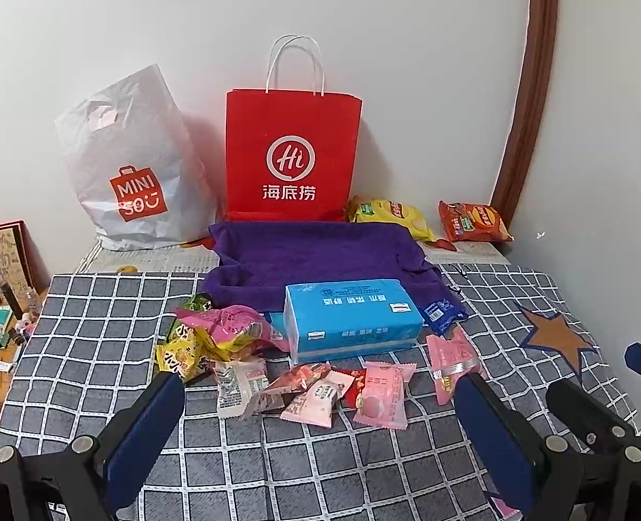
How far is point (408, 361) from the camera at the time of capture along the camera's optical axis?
15.04 inches

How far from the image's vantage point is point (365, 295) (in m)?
0.392

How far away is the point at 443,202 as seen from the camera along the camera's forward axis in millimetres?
785

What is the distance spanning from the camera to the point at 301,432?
28.2cm

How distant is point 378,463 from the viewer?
261mm

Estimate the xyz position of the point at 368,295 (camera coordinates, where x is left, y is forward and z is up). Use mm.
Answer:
(-59, 395, -43)

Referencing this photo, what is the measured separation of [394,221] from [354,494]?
1.718 ft

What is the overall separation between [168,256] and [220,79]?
350 mm

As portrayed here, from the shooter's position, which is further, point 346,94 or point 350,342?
point 346,94

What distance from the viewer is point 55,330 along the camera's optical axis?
33.5 centimetres

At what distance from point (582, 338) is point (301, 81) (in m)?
0.716

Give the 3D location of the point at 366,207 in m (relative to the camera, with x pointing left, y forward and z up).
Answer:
(-0.095, 0.663, 0.109)

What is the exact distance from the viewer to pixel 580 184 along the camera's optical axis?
53.9 cm

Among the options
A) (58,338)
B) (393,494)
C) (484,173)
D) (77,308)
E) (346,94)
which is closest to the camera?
(393,494)

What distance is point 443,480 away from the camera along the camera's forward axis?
0.247m

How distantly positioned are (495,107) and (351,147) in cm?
44.5

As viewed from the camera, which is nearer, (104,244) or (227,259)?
(227,259)

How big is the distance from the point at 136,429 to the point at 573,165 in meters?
0.837

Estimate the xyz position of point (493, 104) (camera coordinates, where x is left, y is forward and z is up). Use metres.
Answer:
(-0.428, 0.659, 0.398)

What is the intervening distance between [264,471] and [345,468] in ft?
0.249

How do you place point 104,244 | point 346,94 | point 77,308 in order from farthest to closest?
point 346,94, point 104,244, point 77,308

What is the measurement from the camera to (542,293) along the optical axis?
562mm

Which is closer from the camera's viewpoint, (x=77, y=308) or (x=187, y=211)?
(x=77, y=308)
